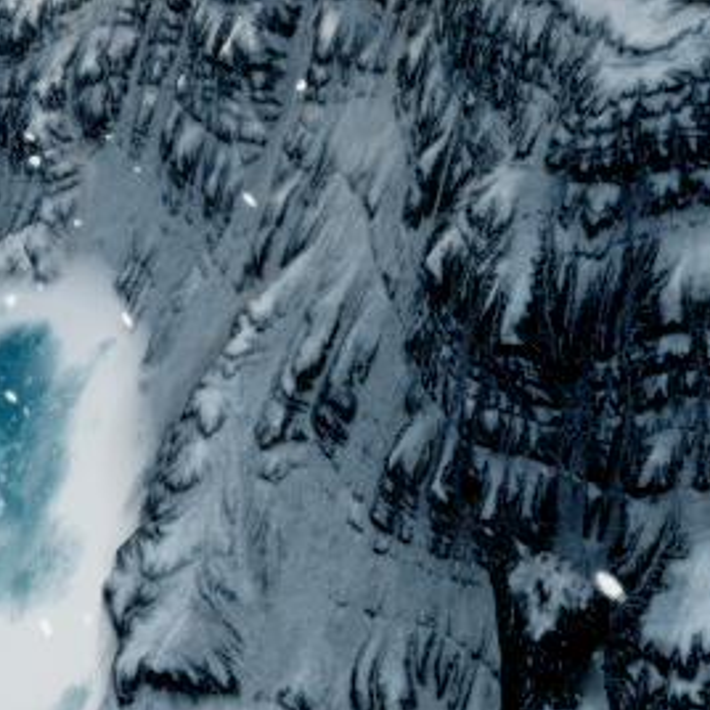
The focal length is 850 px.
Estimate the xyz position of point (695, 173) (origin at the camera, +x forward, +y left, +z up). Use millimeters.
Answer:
(2586, -1106, 584)

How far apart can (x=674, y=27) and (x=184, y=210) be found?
4239 mm

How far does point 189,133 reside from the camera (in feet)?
20.3

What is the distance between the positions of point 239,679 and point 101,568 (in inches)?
61.4

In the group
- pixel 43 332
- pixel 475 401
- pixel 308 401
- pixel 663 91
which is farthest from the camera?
pixel 43 332

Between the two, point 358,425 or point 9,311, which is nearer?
point 358,425

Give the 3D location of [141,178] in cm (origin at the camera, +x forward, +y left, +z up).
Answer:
(693, 170, 146)

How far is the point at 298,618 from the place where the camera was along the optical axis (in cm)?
414

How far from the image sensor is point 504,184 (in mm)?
3180

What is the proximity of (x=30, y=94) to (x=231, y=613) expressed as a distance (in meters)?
6.04

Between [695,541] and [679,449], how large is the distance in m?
0.27

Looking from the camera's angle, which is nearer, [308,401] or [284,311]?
[308,401]

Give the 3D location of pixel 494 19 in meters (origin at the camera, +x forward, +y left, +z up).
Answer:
(3.36, -0.59, 1.42)

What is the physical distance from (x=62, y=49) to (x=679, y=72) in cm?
701

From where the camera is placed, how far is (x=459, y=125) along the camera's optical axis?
144 inches

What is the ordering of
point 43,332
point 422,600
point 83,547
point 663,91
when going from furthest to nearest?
1. point 43,332
2. point 83,547
3. point 422,600
4. point 663,91

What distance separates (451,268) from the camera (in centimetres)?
341

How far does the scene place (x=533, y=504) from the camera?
10.5ft

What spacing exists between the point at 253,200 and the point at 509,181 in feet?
8.60

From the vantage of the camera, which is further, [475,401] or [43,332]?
[43,332]

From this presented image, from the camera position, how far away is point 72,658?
533 centimetres

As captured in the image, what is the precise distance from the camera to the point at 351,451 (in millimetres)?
4078

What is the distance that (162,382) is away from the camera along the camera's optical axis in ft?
18.7
